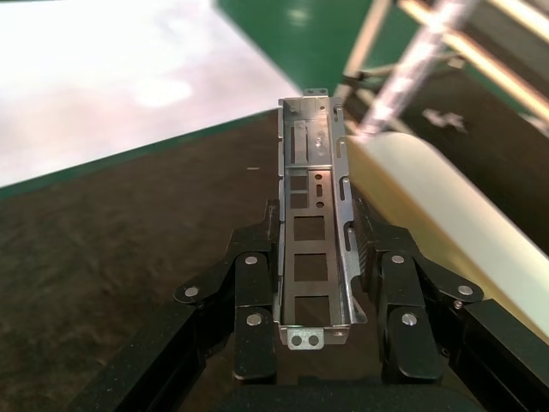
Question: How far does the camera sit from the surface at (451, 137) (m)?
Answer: 1.05 metres

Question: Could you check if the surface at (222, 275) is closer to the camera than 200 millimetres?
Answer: yes

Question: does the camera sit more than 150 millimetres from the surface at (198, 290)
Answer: no

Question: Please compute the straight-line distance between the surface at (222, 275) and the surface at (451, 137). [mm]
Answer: 1097 millimetres

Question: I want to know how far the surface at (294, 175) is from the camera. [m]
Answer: 0.18 metres

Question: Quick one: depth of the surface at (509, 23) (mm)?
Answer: 765 millimetres

